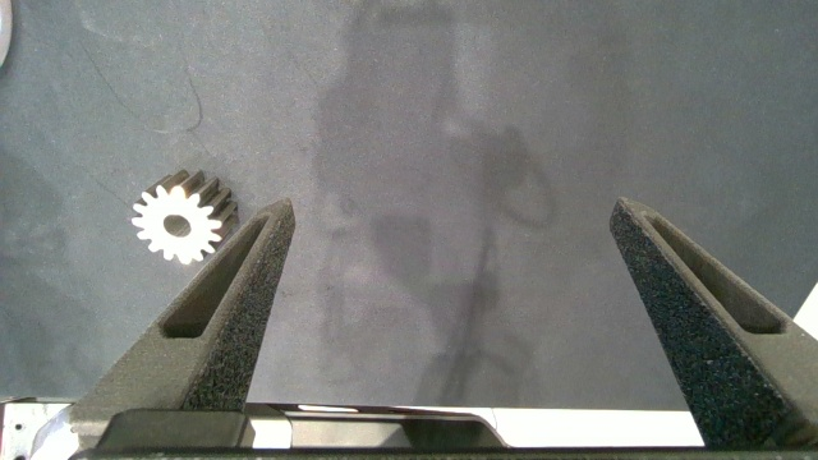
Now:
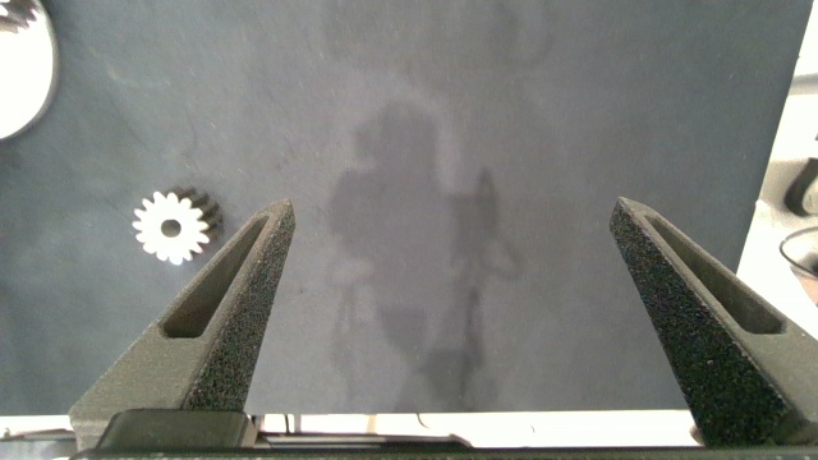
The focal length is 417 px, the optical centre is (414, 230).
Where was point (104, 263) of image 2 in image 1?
[101, 251]
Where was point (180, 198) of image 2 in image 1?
[187, 193]
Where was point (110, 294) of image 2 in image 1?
[111, 283]
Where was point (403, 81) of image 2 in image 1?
[466, 48]
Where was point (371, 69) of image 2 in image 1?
[426, 31]
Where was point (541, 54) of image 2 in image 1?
[648, 20]
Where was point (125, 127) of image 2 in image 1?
[112, 93]
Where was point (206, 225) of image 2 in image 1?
[218, 222]
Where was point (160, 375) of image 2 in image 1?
on the gripper
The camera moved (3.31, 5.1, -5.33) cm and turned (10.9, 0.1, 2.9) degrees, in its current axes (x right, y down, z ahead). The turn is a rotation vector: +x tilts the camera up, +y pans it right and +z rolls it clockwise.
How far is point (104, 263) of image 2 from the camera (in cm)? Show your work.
Same point in image 1: (101, 251)
Lens distortion: small
Without the rotation = (101, 251) rotated by (-10.9, -0.1, -2.9) degrees = (93, 349)
Disparity in y = 349 - 263 = 86 px
Pixels from centre = 349 - 230 = 119 px
Depth = (focal length · move down - pixels from centre · move ahead) / disparity = (417 · 5.1 - 119 · (-5.33)) / 86 = (2126.7 - (-634.27)) / 86 = 2760.97 / 86 = 32.1 cm
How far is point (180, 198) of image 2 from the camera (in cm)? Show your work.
Same point in image 1: (187, 193)
Lens distortion: small
Without the rotation = (187, 193) rotated by (-10.9, -0.1, -2.9) degrees = (186, 284)
Disparity in y = 284 - 198 = 86 px
Pixels from centre = 284 - 230 = 54 px
Depth = (focal length · move down - pixels from centre · move ahead) / disparity = (417 · 5.1 - 54 · (-5.33)) / 86 = (2126.7 - (-287.82)) / 86 = 2414.52 / 86 = 28.1 cm
